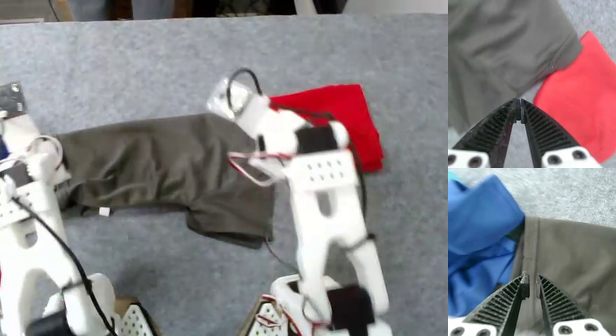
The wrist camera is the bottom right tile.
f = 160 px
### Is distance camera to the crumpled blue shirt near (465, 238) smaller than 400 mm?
Yes

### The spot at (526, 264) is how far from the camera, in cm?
21.1 cm

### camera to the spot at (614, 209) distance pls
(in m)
0.224 m

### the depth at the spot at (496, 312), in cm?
8.7 cm

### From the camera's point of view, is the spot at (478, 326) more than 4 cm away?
Yes

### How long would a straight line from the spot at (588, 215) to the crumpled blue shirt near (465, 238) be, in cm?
16.6 cm

